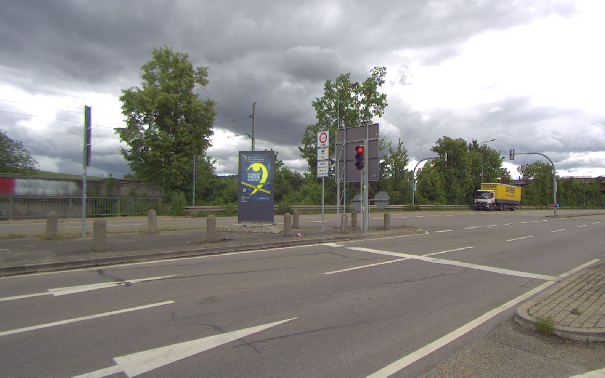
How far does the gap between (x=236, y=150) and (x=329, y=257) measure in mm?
7270

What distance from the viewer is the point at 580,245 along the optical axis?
11.8 m

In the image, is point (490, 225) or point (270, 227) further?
point (490, 225)

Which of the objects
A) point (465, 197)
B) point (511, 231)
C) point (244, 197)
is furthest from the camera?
point (465, 197)

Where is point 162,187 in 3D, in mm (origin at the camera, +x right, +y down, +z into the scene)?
(-8976, -86, 24946)

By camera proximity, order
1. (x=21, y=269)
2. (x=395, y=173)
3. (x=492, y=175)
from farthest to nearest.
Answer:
(x=492, y=175) > (x=395, y=173) > (x=21, y=269)

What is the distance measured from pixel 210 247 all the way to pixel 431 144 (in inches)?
1955

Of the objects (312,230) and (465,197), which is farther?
(465,197)

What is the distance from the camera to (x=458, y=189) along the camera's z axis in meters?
53.3

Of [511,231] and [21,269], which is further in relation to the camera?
[511,231]

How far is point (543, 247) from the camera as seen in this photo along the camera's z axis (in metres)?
11.0

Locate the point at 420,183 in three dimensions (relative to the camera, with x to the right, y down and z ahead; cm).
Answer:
(1632, -68, 5073)

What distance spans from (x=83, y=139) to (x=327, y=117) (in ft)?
90.0

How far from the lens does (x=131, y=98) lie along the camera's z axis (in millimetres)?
22896

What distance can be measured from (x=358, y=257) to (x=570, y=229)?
46.0 feet

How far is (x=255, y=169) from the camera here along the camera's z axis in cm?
1447

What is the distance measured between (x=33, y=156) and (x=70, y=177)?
25.9 meters

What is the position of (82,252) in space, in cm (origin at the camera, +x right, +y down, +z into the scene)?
(-459, 129, 814)

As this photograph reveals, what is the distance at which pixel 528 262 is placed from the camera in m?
8.47

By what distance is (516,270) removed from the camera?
7.35m

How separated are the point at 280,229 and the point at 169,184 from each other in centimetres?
1395

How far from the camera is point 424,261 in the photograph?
26.9 ft

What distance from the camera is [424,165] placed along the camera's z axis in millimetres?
50691
